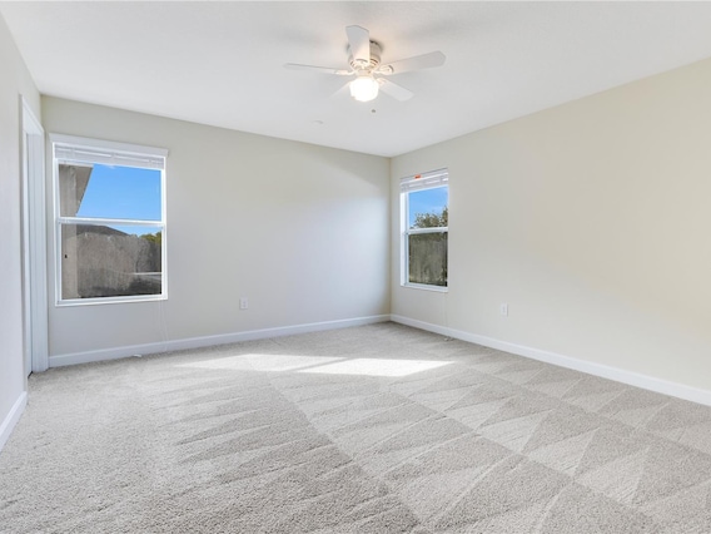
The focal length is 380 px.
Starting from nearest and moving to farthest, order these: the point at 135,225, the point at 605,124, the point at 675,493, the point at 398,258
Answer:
the point at 675,493, the point at 605,124, the point at 135,225, the point at 398,258

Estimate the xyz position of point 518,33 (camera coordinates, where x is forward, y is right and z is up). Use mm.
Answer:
(2291, 985, 1406)

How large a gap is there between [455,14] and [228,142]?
2865 mm

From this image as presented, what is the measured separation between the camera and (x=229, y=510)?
5.20 ft

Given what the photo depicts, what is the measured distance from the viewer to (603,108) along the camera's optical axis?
3.10 m

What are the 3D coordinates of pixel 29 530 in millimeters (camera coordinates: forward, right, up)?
(1476, -1248, -1009)

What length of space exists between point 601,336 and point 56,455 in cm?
383

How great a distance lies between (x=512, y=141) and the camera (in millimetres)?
3814

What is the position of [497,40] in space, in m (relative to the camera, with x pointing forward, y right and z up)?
(2.38, 0.89, 1.41)

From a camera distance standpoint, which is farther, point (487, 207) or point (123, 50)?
point (487, 207)

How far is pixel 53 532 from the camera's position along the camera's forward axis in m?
1.47

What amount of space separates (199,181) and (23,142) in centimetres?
154

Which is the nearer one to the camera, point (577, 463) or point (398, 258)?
point (577, 463)

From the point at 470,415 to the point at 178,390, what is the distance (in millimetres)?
2130

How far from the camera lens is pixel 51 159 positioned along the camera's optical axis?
134 inches

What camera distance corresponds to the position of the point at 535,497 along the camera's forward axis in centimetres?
167

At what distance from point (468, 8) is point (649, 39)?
4.00ft

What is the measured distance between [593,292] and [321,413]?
98.0 inches

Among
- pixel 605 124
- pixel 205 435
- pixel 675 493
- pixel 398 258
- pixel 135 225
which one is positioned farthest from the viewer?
pixel 398 258

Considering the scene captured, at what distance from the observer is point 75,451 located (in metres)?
2.05

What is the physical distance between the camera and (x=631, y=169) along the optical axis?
9.73 feet

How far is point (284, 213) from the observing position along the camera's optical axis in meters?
4.62

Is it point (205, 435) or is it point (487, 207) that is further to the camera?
point (487, 207)
